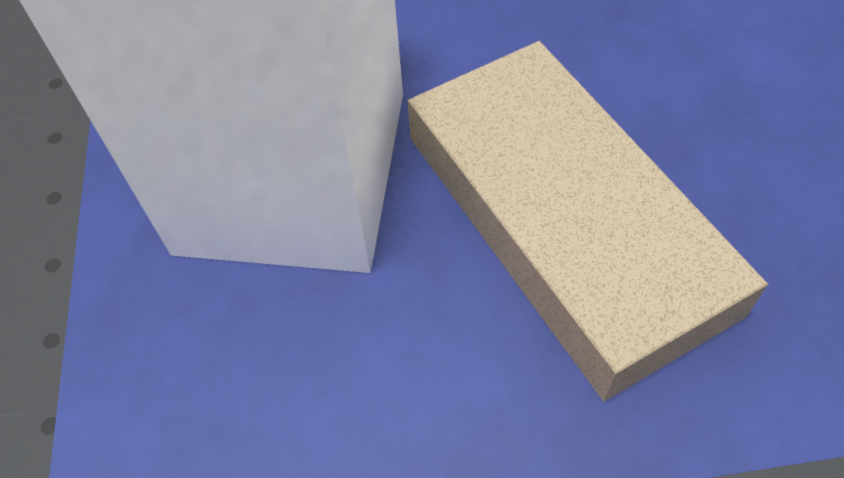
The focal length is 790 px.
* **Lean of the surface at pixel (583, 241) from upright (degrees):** 90 deg
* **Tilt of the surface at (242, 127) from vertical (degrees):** 0 deg
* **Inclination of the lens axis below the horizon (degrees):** 57 deg
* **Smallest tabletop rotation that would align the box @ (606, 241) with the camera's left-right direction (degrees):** 60 deg
